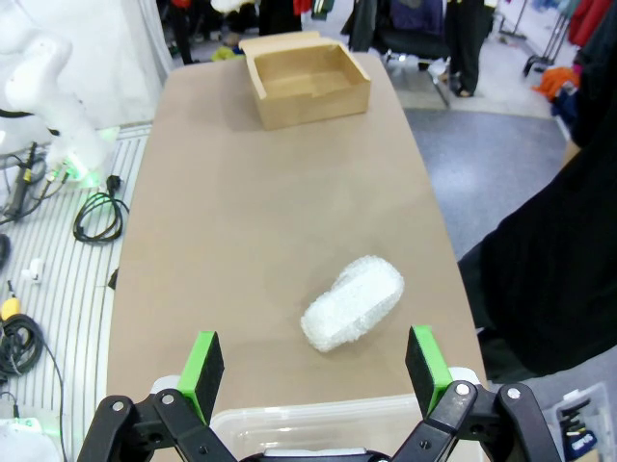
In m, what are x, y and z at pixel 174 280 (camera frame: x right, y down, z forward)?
(-0.225, 0.071, 0.557)

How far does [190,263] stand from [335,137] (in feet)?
1.299

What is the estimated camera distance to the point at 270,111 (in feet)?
2.277

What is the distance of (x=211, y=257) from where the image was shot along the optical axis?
1.901ft

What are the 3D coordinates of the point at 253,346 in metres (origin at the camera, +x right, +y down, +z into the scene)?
(-0.084, 0.162, 0.504)

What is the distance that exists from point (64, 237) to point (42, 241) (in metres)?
0.079

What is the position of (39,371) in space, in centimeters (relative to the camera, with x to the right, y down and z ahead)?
(-60.4, 29.7, 57.7)

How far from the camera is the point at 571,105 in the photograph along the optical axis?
6.689 feet

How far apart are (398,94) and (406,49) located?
0.411 metres

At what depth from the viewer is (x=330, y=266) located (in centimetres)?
57.4

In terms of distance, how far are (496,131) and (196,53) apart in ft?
7.618

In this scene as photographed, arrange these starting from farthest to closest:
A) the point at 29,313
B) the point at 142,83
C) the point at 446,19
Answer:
the point at 446,19, the point at 142,83, the point at 29,313

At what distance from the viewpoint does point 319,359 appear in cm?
49.5

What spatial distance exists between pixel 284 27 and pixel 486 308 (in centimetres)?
176.0

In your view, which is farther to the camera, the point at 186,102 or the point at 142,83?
the point at 142,83

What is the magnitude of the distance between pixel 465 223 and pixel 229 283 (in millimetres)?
1494

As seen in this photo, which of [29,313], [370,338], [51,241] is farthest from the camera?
[51,241]

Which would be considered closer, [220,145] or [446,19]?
[220,145]

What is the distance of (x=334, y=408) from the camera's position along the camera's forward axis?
1.285 ft

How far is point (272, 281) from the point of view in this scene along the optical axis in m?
0.558

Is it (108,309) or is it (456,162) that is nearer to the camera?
(108,309)

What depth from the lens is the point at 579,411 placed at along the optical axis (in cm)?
106.8

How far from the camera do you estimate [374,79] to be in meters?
0.846
